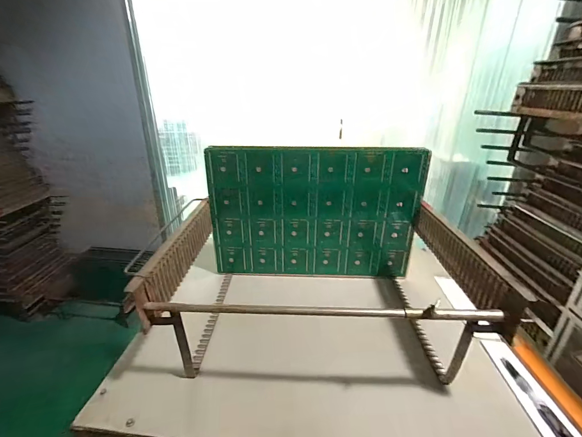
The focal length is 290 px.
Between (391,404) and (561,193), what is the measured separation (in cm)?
78.2

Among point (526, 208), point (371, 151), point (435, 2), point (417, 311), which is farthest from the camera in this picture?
point (435, 2)

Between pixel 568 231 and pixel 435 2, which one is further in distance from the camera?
pixel 435 2

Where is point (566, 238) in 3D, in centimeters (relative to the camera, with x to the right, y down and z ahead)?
(71.0, 5.0, 77.4)

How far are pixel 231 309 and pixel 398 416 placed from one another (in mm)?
344

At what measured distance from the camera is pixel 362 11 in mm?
1413

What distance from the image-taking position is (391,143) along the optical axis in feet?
5.581

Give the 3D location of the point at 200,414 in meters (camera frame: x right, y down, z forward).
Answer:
(-0.148, 0.320, 0.477)

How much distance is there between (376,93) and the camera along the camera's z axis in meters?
1.610

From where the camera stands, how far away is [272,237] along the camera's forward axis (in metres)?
0.755

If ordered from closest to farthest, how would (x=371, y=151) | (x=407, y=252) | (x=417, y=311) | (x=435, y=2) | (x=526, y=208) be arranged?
(x=417, y=311), (x=371, y=151), (x=407, y=252), (x=526, y=208), (x=435, y=2)

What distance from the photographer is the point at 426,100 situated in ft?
5.204

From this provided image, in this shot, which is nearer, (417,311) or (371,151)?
(417,311)

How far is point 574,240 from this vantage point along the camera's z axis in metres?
0.756

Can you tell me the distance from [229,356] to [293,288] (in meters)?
0.239

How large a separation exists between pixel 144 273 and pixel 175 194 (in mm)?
1388

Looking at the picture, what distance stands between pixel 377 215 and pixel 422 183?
0.407 ft

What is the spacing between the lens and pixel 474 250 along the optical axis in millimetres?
507

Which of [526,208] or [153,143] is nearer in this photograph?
[526,208]

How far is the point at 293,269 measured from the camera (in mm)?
799

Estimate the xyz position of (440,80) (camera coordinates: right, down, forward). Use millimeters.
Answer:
(772, -714, 1516)

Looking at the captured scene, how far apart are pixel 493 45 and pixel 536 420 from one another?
157.6 cm

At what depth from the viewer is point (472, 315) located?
42.3cm
